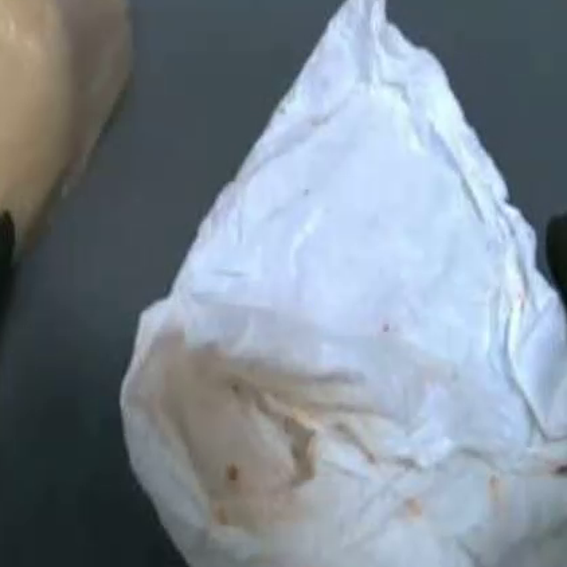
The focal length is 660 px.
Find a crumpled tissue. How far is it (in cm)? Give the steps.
Pixel: (391, 398)
Opposite edges: (147, 493), (558, 295)
Size in the image = sqrt((558 - 147)^2 + (493 - 295)^2) = 456 px
True size ≈ 6.8 cm
Distance from the camera = focal length * true size / size in the image = 660 * 6.8 / 456 = 9.8 cm
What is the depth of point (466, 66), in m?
0.159
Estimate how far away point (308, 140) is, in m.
0.118
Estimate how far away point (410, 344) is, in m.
0.099
